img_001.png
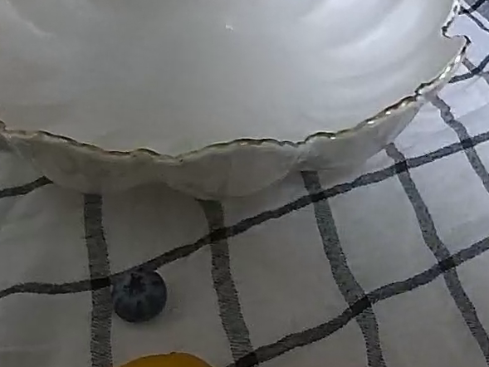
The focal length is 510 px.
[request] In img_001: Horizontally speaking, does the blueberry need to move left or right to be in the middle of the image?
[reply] Right.
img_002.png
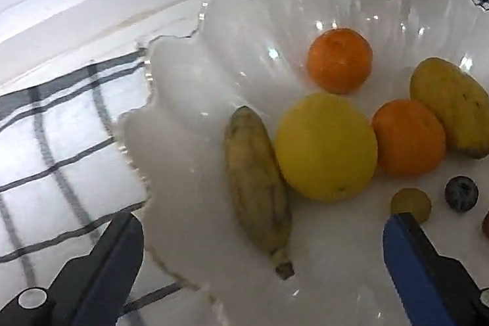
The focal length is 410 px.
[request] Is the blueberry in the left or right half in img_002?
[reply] Right.
